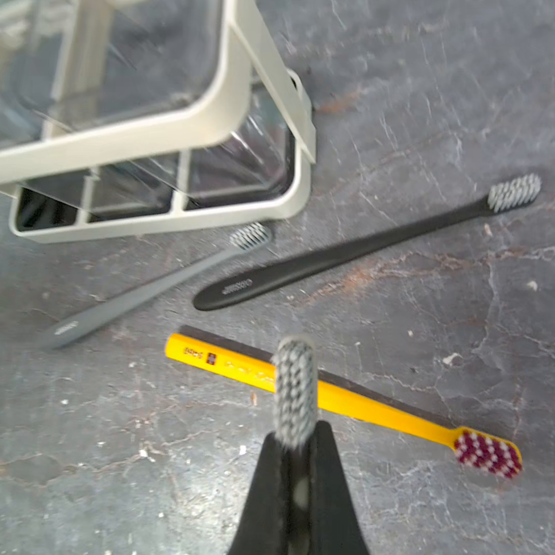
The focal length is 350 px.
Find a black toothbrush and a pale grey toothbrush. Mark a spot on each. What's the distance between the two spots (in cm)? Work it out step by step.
Black toothbrush: at (512, 194), depth ≈ 15.6 cm
Pale grey toothbrush: at (252, 237), depth ≈ 20.0 cm
Gap in the image plane ≈ 12.2 cm
Depth gap = 20.0 − 15.6 = 4.4 cm
Straight-line distance = √(gap in the image plane² + depth gap²) = √(12.2² + 4.4²) = 13.0 cm
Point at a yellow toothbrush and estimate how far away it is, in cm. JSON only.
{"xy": [480, 449], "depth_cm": 14.2}
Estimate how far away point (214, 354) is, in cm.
19.3
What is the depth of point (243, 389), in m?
0.19
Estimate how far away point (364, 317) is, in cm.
18.0
